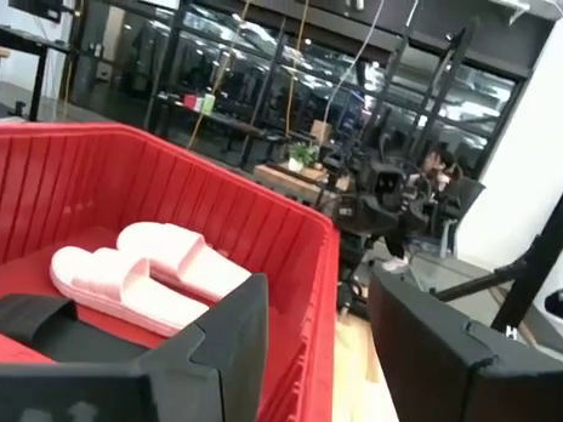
Going 10cm along the direction the fingers point: short of the black slide @ (11, 318) still? (yes/no)

yes

If you want to line up with the black slide @ (11, 318), is it a left or a right move?

left

What is the vertical displacement of the black slide @ (11, 318) from the gripper axis in the tool frame in cm? Positive means up.

-17.5

